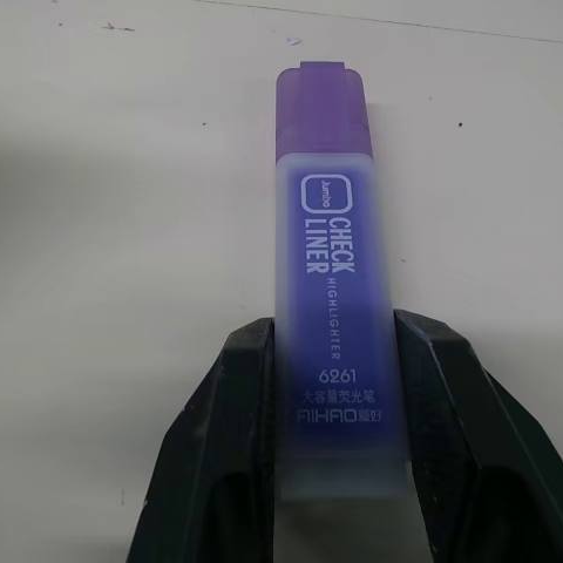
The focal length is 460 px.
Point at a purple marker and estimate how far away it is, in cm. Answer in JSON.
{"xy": [343, 428], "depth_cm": 8.0}
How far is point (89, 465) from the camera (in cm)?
9.5
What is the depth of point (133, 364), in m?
0.10
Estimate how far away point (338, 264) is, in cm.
9.4
